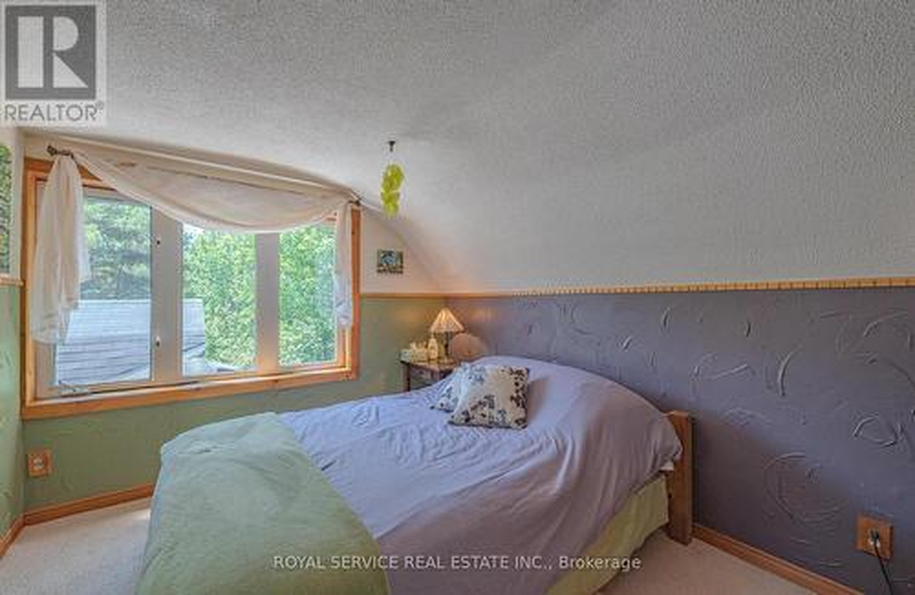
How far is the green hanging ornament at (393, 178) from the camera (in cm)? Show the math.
Edges: (396, 141), (385, 213)
Real size ≈ 36.2 cm
Size in pixels = sqrt((396 - 385)^2 + (213 - 141)^2) = 73 px
Focal length ≈ 400 px
Depth = focal length * real size / size in pixels = 400 * 36.2 / 73 = 198.4 cm
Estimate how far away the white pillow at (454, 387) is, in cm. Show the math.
Edges: (464, 363), (443, 411)
Real size ≈ 33.5 cm
Size in pixels = sqrt((464 - 443)^2 + (411 - 363)^2) = 52 px
Depth = focal length * real size / size in pixels = 400 * 33.5 / 52 = 257.7 cm
